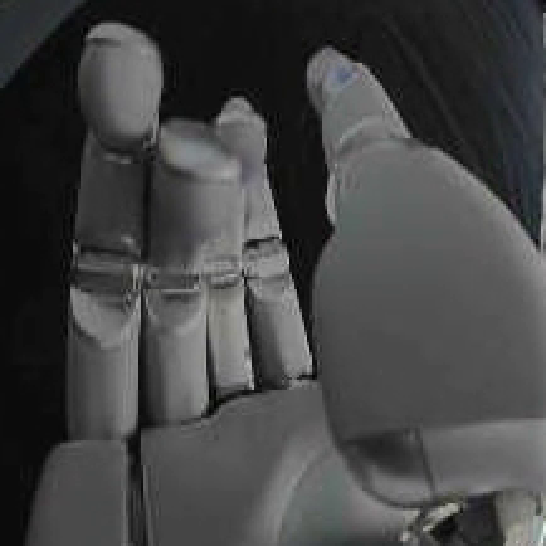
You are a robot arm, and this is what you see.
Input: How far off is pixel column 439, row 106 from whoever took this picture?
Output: Approximately 100.7 centimeters.
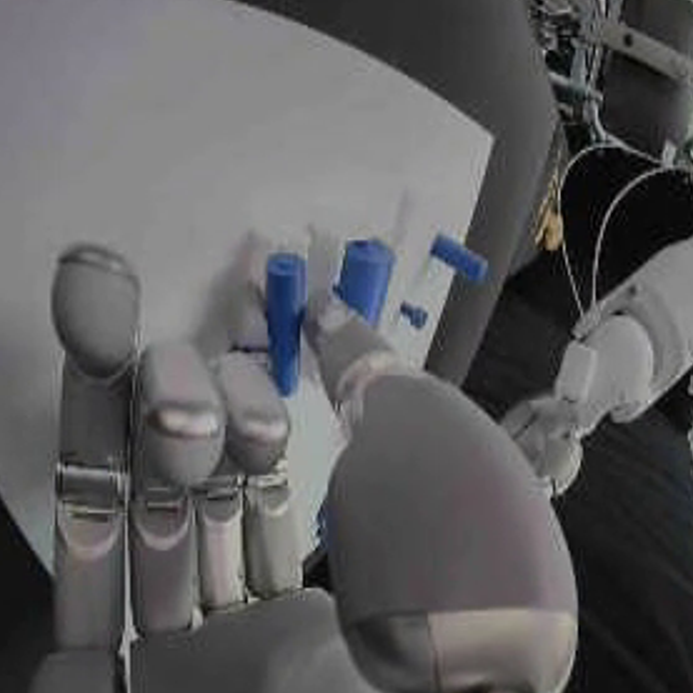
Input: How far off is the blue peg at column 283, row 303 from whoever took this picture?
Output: Approximately 13.0 centimeters.
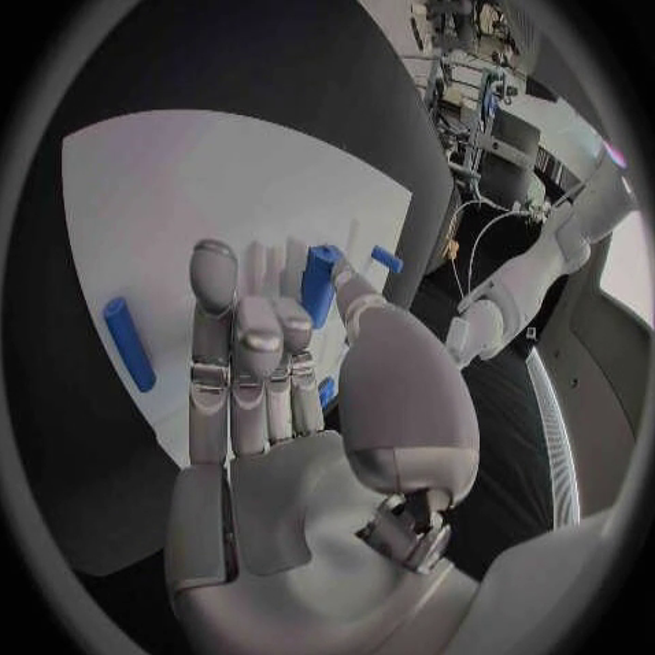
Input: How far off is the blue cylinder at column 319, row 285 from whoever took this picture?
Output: Approximately 14.9 centimeters.
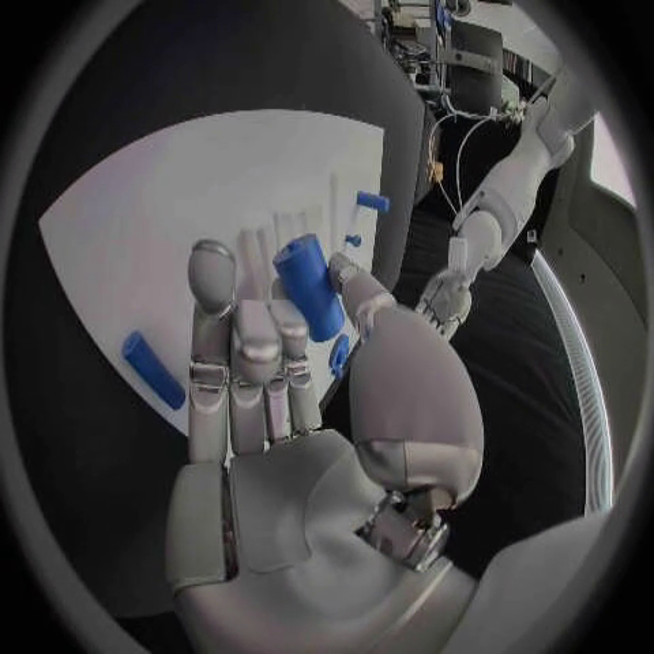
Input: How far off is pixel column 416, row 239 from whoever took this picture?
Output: Approximately 174.1 centimeters.
